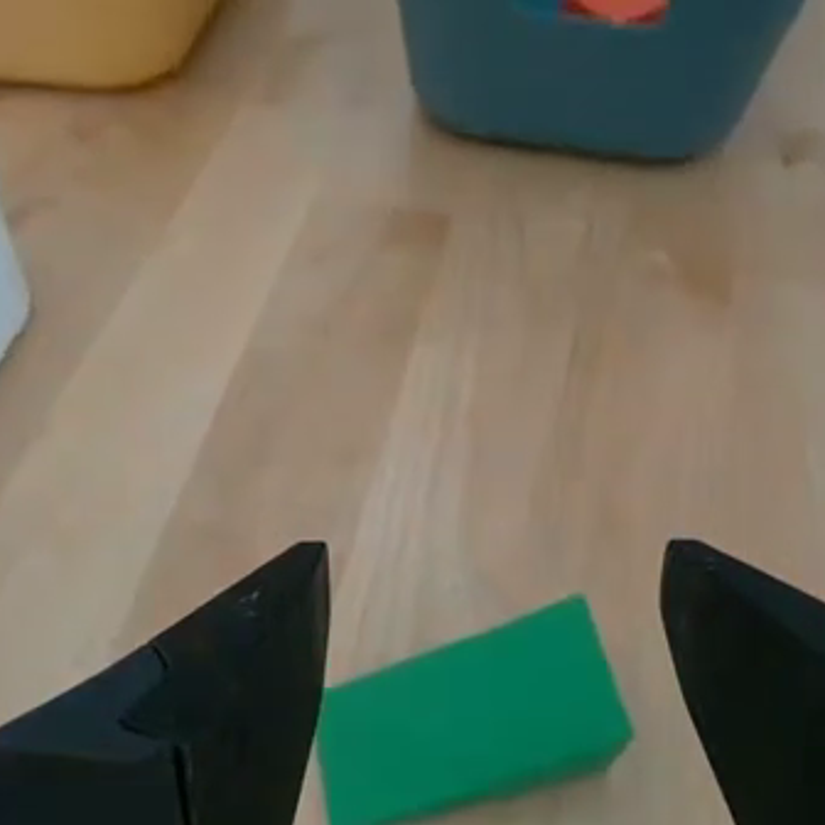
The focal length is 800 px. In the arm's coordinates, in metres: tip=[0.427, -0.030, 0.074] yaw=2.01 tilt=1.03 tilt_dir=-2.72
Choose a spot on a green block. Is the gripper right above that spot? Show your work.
Green block: pixel (484, 720)
Going straight down, the gripper lands at: (457, 740)
Error right in the image ≈ 0.006 m
Error up in the image ≈ 0.003 m
Image right, in the arm's axes = (cos(yaw), sin(yaw)) = (cos(2.01), sin(2.01)) = (-0.425, 0.905)
Image up, in the arm's axes = (-sin(yaw), cos(yaw)) = (-0.905, -0.425)
Move = error right × image right + error up × image up = 0.006 × (-0.425, 0.905) + 0.003 × (-0.905, -0.425) = (-0.005, 0.004) m
New position = tip + move = (0.427, -0.030) + (-0.005, 0.004) = (0.422, -0.026) m
Length of the move = √((-0.005)² + 0.004²) = 0.006 m
Lined up (within 0.02 m)? 0.006 < 0.02, so yes
